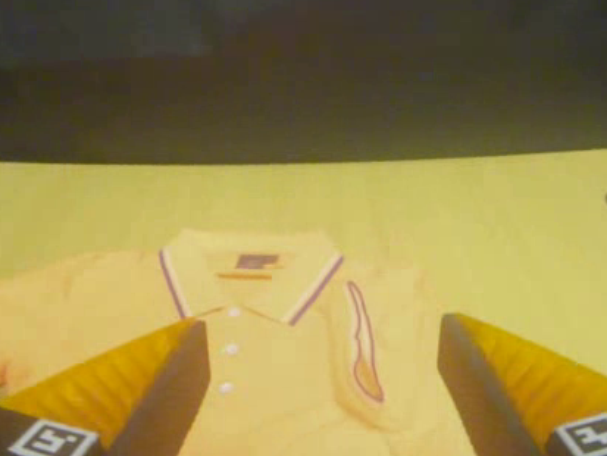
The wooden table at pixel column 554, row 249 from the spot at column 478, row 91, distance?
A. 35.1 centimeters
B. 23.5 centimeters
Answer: B. 23.5 centimeters
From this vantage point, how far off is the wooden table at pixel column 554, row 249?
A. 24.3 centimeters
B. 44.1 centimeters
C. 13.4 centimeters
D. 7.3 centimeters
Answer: B. 44.1 centimeters
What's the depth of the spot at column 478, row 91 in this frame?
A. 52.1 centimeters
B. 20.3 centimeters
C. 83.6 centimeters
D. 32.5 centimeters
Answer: A. 52.1 centimeters
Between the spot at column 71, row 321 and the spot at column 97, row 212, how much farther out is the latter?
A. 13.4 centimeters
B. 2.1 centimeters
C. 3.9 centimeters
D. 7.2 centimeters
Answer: A. 13.4 centimeters
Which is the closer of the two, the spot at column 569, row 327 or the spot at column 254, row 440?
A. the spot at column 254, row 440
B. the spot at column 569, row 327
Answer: A. the spot at column 254, row 440
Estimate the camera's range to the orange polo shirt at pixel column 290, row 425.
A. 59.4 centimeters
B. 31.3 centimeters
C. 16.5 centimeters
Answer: B. 31.3 centimeters
